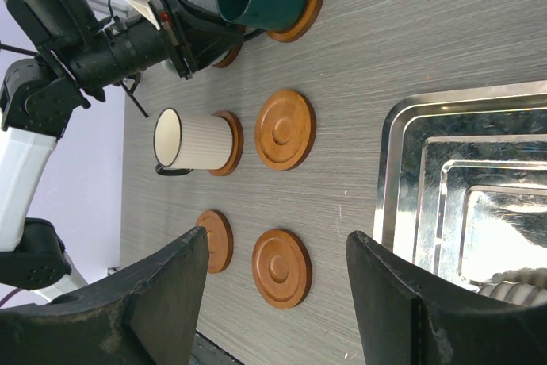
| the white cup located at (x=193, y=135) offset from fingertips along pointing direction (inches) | 11.7 |
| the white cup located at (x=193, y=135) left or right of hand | left |
